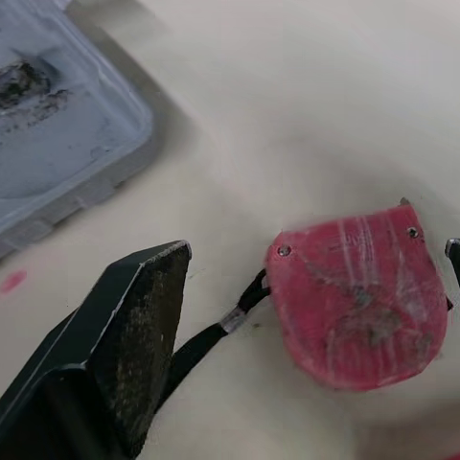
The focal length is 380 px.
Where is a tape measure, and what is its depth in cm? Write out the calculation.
Position in the image: (359, 306)
Endpoints: (339, 218), (380, 387)
Span in the image = sqrt((380 - 339)^2 + (387 - 218)^2) = 174 px
Real span: about 5.4 cm
Depth = focal length * real span / span in the image = 380 * 5.4 / 174 = 11.8 cm
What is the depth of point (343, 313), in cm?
11.7
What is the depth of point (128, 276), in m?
0.07
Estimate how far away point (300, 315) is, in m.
0.12
